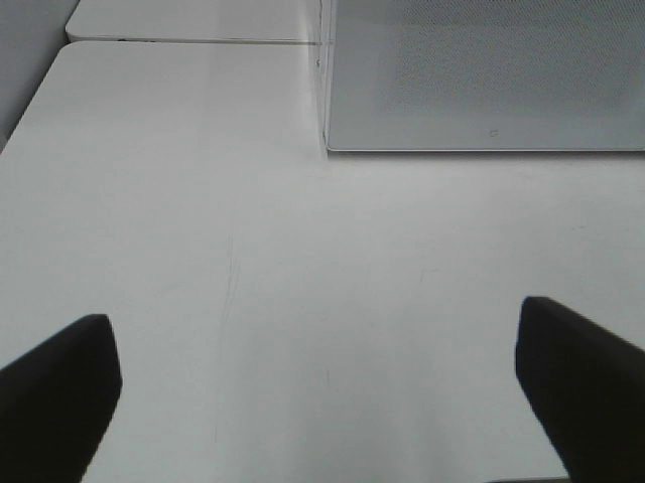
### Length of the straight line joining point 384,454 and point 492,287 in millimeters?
180

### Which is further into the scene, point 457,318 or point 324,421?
point 457,318

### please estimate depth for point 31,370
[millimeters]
91

